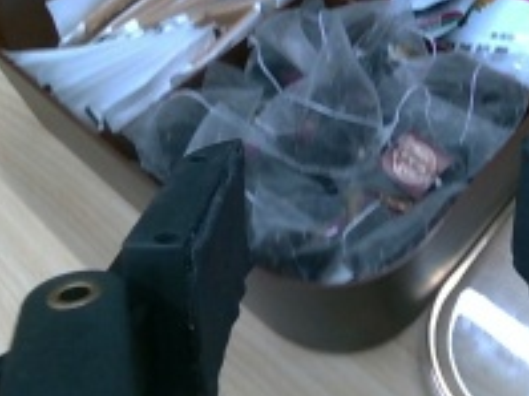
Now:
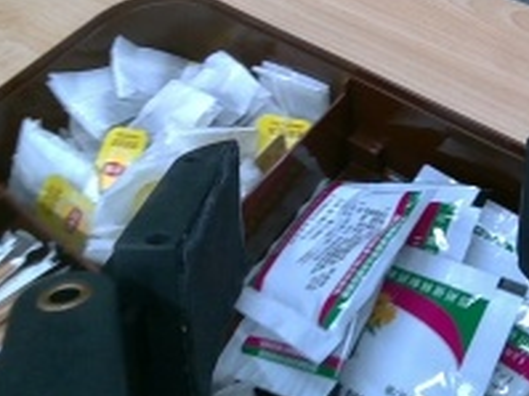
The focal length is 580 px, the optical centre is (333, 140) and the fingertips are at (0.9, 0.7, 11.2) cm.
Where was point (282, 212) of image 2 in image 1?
out of view
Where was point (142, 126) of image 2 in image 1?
out of view
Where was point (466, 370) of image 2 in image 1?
out of view
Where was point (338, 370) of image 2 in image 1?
[455, 25]
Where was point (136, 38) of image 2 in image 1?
out of view
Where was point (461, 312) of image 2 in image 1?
out of view
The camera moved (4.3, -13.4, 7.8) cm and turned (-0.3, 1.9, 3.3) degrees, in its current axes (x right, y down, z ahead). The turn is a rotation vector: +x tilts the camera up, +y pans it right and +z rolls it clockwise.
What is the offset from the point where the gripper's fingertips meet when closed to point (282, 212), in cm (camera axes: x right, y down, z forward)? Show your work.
In image 1: out of view, so can't triangulate
Estimated depth ~ 24.7 cm
Right of the camera = (x - centre x) * depth / focal length = (282 - 333) * 24.7 / 580 = -2.2 cm
Down from the camera = (y - centre y) * depth / focal length = (212 - 140) * 24.7 / 580 = 3.1 cm
From the fingertips = (right, down, depth) - fingertips = (-2.2, 3.1, 24.7) - (0.9, 0.7, 11.2) = (-3.1, 2.4, 13.5) cm
If I closed now, would that point be between the fingertips? no
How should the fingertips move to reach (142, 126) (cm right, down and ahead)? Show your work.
In image 1: out of view, so can't triangulate
Estimated depth ~ 25.5 cm
Right of the camera = (x - centre x) * depth / focal length = (142 - 333) * 25.5 / 580 = -8.4 cm
Down from the camera = (y - centre y) * depth / focal length = (126 - 140) * 25.5 / 580 = -0.6 cm
From the fingertips = (right, down, depth) - fingertips = (-8.4, -0.6, 25.5) - (0.9, 0.7, 11.2) = (-9.3, -1.3, 14.3) cm
If I closed now, would that point be between the fingertips? no
